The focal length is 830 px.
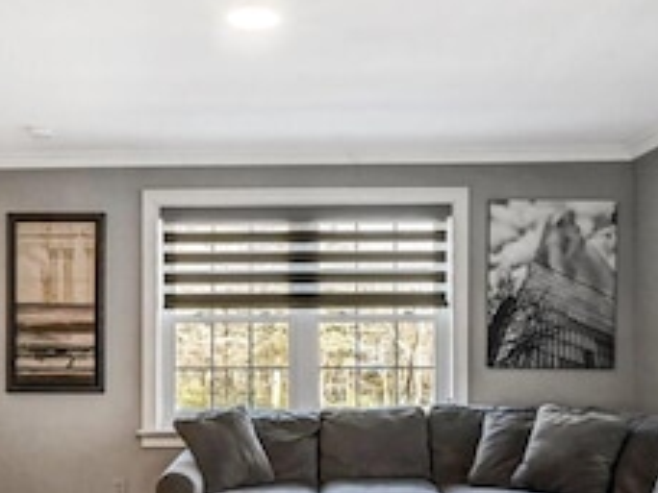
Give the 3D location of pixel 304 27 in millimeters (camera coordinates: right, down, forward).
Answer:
(-99, -783, 3118)

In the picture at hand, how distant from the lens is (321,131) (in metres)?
4.65

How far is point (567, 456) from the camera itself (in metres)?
4.24

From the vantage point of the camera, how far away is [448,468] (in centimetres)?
465

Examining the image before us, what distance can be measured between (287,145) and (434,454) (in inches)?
78.0

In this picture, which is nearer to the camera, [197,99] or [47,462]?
[197,99]

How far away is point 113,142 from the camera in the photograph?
4.85 m

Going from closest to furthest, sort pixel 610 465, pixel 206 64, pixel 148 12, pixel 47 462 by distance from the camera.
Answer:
pixel 148 12, pixel 206 64, pixel 610 465, pixel 47 462

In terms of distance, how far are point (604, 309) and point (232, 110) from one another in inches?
101

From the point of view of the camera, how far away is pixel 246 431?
4500 millimetres

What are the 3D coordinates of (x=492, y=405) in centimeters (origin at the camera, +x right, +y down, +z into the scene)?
(98, 98, 508)

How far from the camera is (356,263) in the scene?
5.16 metres

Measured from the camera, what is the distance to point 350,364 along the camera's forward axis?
16.9 ft

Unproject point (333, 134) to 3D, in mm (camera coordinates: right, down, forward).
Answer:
(10, -607, 4721)

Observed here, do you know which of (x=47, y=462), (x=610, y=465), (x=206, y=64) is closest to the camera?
(x=206, y=64)

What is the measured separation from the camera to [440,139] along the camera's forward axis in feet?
16.2

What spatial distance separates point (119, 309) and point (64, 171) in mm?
916

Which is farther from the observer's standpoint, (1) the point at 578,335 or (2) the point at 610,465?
(1) the point at 578,335

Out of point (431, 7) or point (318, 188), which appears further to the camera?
point (318, 188)

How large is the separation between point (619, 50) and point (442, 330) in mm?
2199

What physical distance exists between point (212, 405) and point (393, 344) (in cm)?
120

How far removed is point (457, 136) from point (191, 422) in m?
2.20

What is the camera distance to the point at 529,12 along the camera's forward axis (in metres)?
3.05
